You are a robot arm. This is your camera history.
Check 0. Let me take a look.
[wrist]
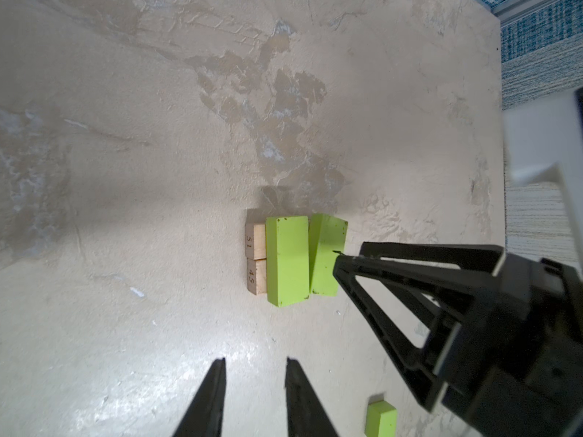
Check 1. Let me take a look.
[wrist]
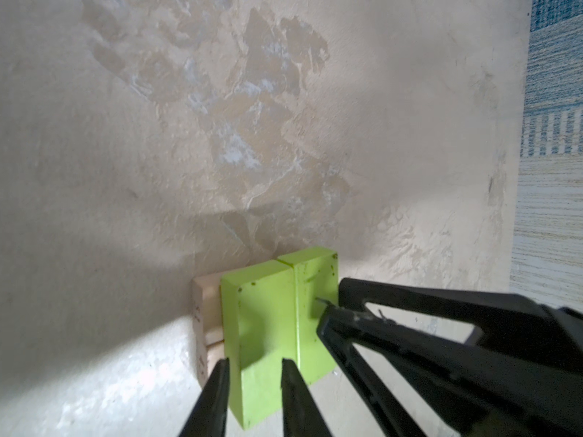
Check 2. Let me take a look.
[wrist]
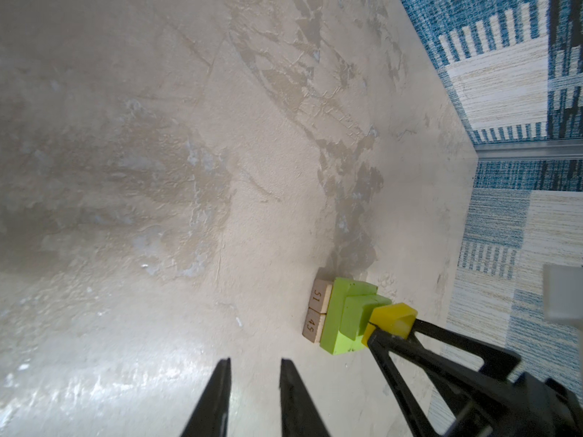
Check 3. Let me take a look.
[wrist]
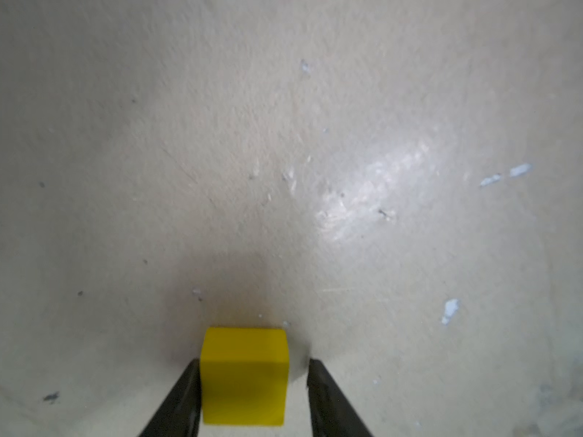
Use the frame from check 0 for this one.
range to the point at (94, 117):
5.0 in.
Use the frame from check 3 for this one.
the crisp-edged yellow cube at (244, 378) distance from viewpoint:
3.3 in.
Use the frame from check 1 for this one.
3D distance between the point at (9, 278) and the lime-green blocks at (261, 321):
3.5 in.
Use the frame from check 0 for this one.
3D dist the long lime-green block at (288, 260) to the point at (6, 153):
6.8 in.
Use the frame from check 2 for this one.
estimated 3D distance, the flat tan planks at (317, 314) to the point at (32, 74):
9.2 in.
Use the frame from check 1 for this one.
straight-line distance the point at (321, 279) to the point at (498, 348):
3.0 in.
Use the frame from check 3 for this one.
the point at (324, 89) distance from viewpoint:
2.9 in.
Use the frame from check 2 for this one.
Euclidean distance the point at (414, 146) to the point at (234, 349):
13.4 in.
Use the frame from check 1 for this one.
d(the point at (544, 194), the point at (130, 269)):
25.4 in.
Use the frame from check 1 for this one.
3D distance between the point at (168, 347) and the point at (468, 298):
5.4 in.
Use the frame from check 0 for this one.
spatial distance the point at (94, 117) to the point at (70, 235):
2.6 in.
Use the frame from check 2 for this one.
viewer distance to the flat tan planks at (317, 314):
9.0 in.
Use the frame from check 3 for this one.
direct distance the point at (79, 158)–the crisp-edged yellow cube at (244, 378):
3.4 in.
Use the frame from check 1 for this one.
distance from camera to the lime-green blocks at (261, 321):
4.1 in.
